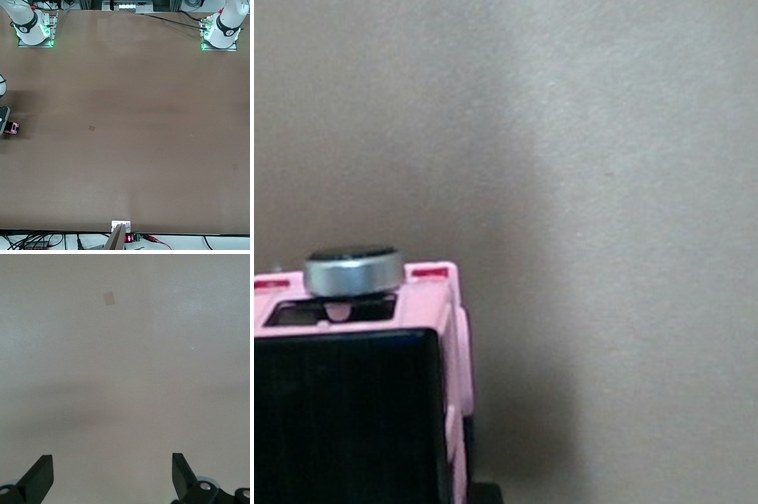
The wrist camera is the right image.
<question>Say how far the toy located at x=349, y=466 is from the point at x=729, y=202.</question>
<answer>roughly 11.5 cm</answer>
<question>Say how far the point at x=272, y=306 is from the point at x=395, y=227.</question>
<answer>roughly 5.1 cm</answer>
<question>Say how far the point at x=485, y=473 is from the point at x=648, y=313.</question>
<answer>roughly 6.1 cm</answer>
<question>Say how far the point at x=477, y=72 is from the point at x=455, y=91.</question>
<answer>roughly 0.7 cm</answer>
